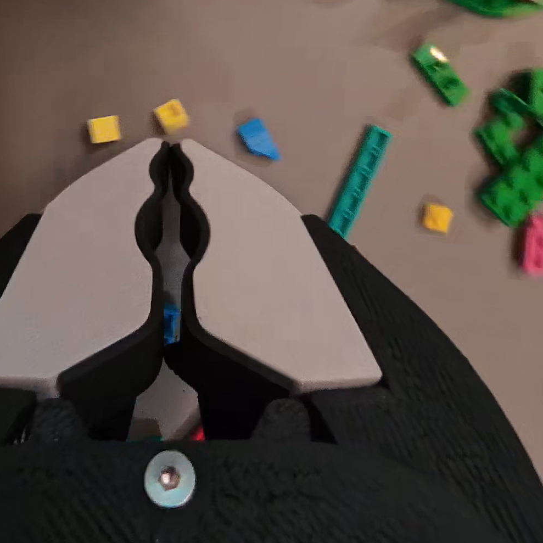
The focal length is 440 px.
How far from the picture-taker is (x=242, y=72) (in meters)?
0.140

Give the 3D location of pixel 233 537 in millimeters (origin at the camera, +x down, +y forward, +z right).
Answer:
(26, 53, -5)

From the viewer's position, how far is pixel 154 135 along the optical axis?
0.449 ft

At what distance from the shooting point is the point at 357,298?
0.085 meters

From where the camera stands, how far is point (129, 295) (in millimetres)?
77

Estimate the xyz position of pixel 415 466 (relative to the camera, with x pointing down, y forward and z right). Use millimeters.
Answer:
(22, 66, 16)

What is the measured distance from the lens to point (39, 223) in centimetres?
8.5

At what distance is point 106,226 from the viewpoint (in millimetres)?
87

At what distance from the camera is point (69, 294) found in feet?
0.244

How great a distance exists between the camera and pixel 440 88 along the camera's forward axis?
0.160m

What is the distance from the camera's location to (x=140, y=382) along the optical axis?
0.253 ft

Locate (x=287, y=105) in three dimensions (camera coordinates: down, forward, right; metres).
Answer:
(-0.058, 0.149, 0.006)
